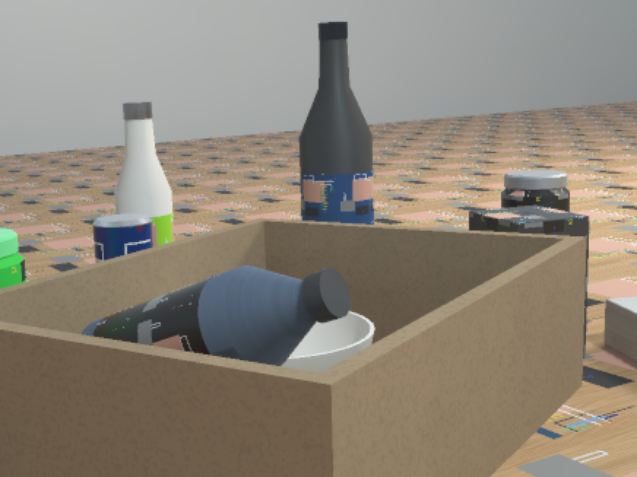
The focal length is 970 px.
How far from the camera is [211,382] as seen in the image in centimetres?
46.8

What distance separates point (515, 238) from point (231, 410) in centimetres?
38.8

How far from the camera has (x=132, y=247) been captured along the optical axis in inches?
33.17

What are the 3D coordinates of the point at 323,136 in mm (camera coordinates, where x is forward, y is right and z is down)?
(992, 4, -103)

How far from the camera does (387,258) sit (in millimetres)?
848

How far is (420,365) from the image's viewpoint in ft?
1.697

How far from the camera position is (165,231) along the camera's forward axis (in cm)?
99.9

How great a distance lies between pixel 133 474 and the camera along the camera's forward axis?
19.92 inches

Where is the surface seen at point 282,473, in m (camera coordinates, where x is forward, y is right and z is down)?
(0.456, -0.017, 0.111)

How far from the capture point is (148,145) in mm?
990

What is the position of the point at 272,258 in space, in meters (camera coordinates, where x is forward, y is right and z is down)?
(0.908, -0.043, 0.019)

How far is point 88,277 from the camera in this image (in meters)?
0.704

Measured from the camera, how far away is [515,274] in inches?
25.49
